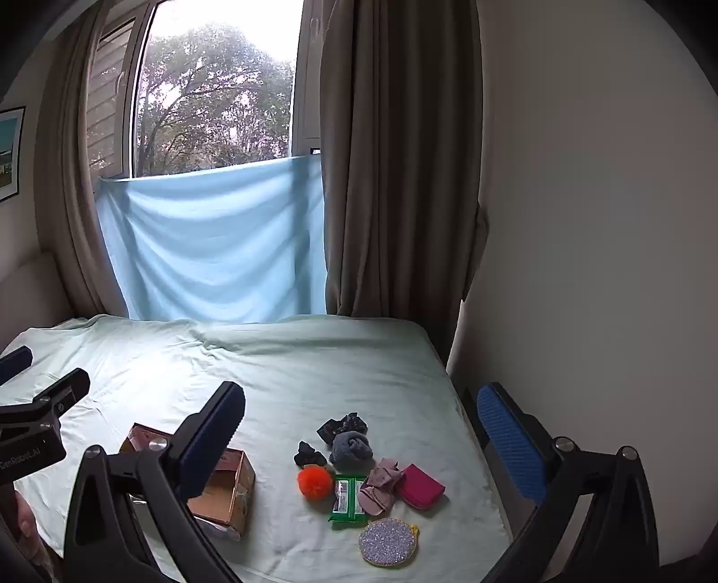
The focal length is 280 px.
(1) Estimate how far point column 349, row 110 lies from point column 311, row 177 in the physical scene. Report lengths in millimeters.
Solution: 337mm.
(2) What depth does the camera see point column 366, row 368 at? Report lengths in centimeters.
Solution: 78.5cm.
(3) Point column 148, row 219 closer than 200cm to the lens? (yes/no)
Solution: Yes.
